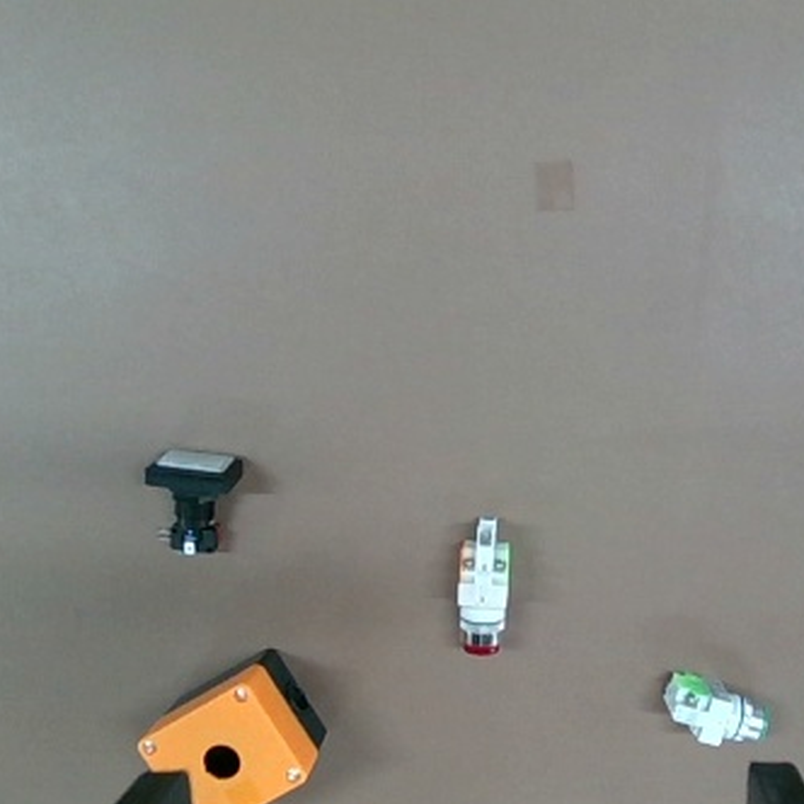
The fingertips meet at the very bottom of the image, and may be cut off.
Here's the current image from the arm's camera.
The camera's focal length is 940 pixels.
Operator: Tell me the along-axis distance from the gripper's tips to the red button near (483, 592). Round it.
Robot: 40 centimetres
Operator: Is the red button near (483, 592) within 5 centimetres of the gripper's line of approach? True or false?
Robot: false
